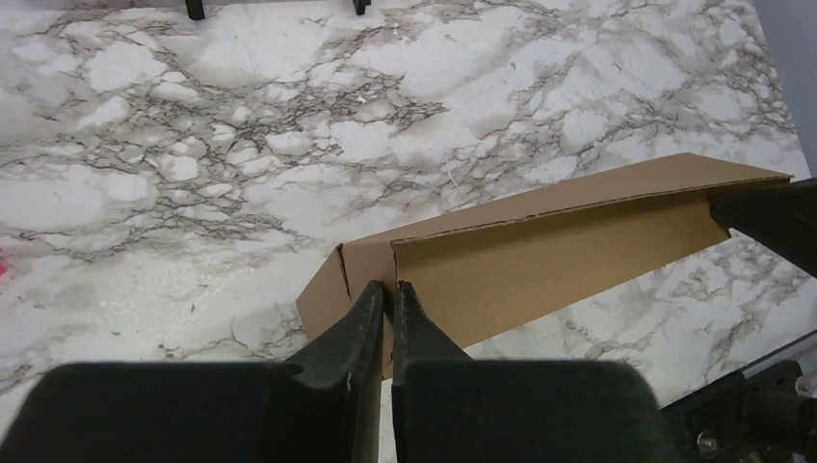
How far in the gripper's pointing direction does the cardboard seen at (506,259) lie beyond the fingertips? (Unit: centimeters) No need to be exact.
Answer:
Approx. 4 cm.
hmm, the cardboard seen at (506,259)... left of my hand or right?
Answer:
Right.
